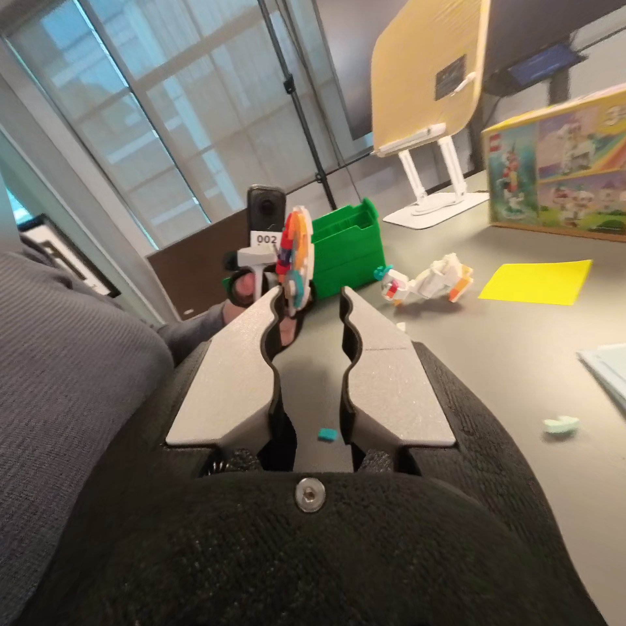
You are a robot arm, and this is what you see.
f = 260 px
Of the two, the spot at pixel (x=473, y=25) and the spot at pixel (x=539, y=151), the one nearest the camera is the spot at pixel (x=539, y=151).
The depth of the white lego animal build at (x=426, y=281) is 31.7 centimetres.
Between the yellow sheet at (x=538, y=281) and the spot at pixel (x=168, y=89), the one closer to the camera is the yellow sheet at (x=538, y=281).
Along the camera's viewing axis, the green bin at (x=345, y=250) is 41.5 centimetres out.
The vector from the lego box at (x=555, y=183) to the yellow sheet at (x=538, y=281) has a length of 13.1 centimetres.
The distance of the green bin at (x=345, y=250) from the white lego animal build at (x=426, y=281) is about 14.4 centimetres.
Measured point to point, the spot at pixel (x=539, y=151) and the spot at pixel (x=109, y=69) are 352.0 centimetres apart.
